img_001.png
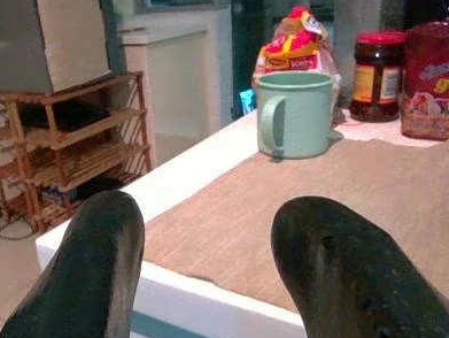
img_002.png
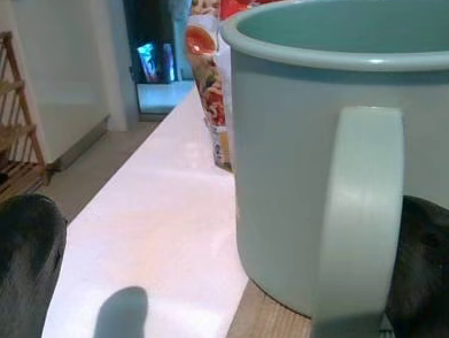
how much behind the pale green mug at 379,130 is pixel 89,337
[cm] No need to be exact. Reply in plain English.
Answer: Around 4 centimeters, I think.
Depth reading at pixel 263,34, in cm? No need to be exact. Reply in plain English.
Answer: 16 centimeters.
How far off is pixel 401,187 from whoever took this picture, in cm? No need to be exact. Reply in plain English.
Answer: It's about 9 centimeters away.
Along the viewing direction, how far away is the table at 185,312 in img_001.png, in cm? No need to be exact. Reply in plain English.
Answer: That's 29 centimeters.
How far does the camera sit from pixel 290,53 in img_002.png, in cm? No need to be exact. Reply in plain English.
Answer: About 11 centimeters.
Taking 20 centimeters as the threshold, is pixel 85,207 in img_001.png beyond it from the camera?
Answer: No
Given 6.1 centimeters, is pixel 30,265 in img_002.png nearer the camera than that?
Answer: No
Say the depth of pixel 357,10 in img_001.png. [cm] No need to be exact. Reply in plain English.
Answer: It's about 62 centimeters away.
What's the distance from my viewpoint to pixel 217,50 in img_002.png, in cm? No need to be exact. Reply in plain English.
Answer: It's about 20 centimeters away.
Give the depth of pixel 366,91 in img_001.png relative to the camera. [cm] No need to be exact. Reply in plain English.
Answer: Maybe 59 centimeters.
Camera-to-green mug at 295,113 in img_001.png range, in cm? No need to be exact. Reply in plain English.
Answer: Estimated at 47 centimeters.
